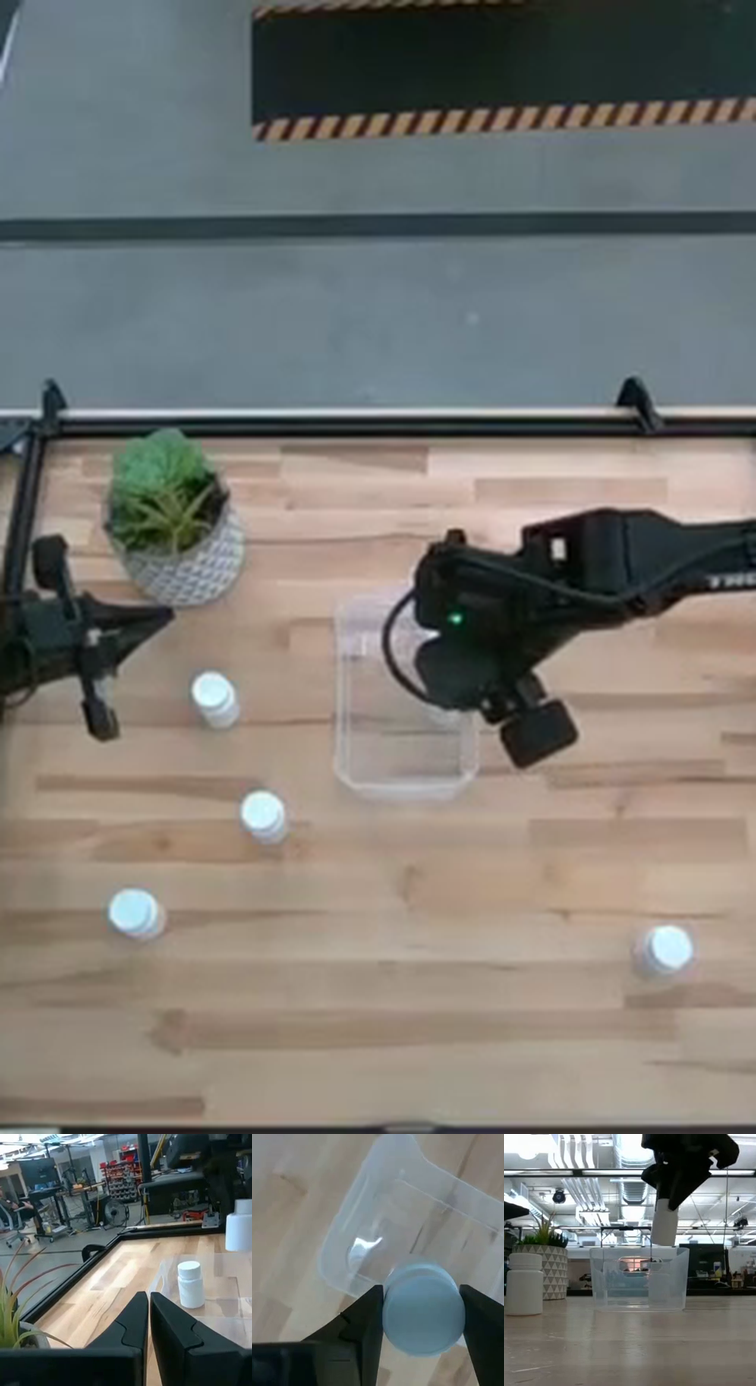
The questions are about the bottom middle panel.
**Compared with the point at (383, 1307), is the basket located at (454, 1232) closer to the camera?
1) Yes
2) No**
2

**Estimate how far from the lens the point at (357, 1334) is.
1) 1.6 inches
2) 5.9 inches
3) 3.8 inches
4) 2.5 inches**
4

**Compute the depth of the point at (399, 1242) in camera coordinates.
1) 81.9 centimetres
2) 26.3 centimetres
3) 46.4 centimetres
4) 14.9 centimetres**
2

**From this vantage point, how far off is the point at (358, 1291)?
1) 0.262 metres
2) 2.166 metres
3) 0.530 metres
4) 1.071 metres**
1

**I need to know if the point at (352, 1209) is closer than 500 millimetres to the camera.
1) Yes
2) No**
1

